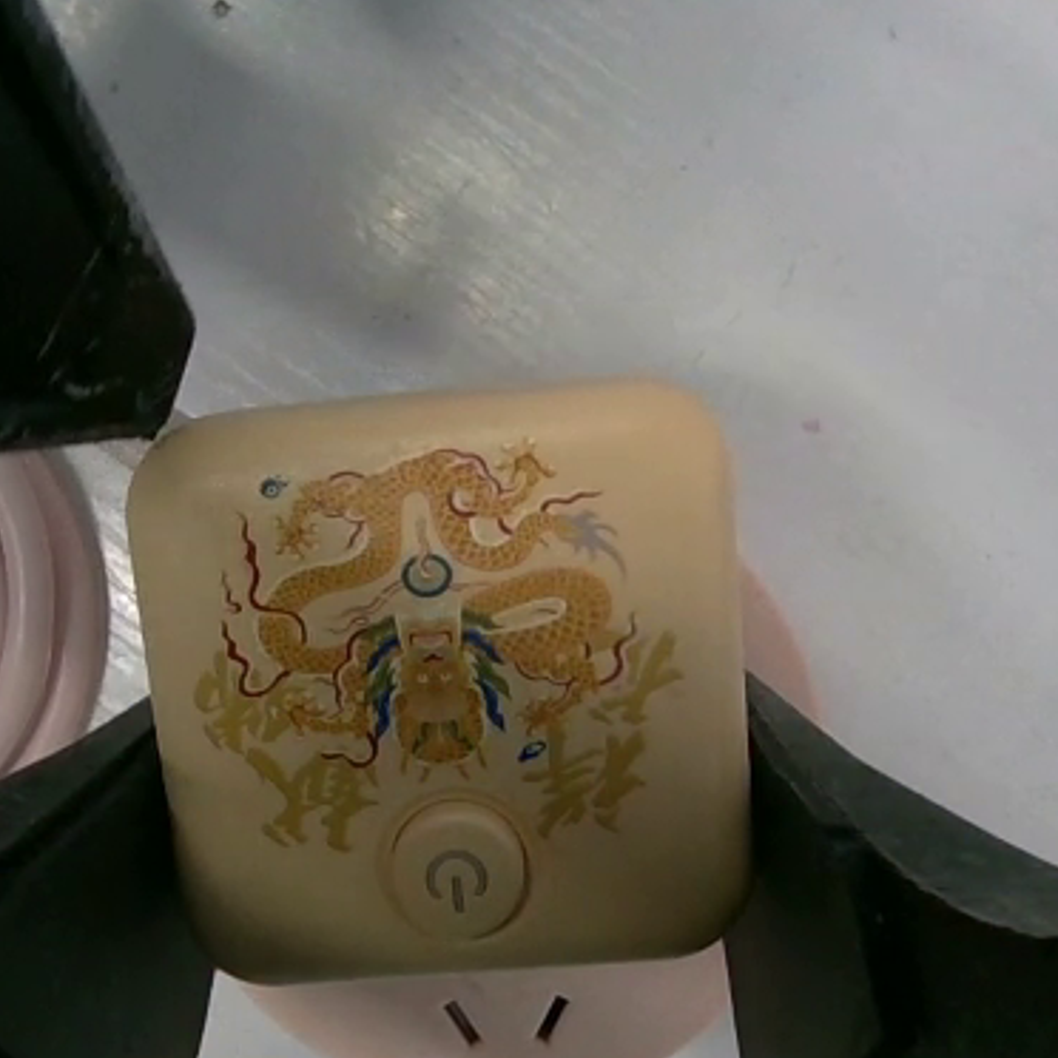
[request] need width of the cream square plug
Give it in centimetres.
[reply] 5.4
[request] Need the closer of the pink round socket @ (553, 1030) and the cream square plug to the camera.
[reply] cream square plug
